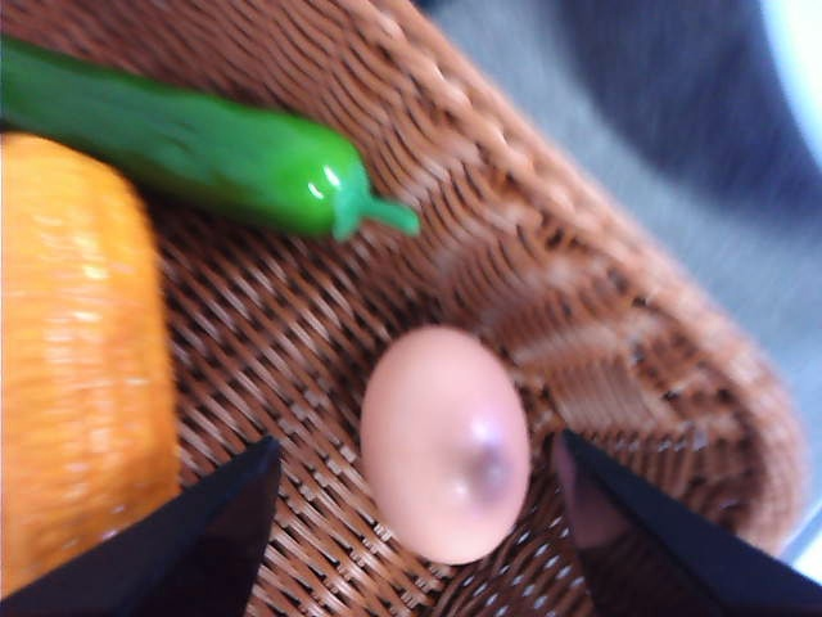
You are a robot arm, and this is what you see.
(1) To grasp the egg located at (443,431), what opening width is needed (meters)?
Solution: That'd be about 0.04 meters.
